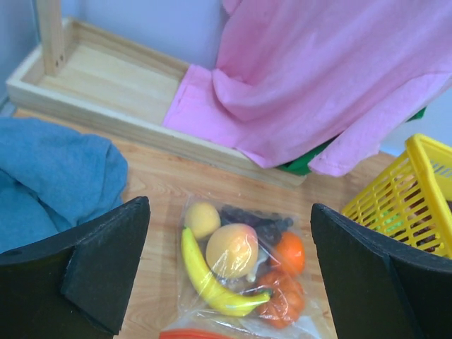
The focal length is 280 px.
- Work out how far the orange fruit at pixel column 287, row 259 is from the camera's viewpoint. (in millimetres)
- about 443 millimetres
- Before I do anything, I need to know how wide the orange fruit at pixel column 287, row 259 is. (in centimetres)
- about 5.3 centimetres
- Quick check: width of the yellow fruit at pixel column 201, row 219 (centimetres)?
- about 5.3 centimetres
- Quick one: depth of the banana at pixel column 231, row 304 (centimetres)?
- about 39.6 centimetres
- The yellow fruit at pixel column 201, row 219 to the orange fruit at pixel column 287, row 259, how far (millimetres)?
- about 153 millimetres
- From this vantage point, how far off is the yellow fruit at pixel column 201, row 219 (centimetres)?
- about 43.6 centimetres
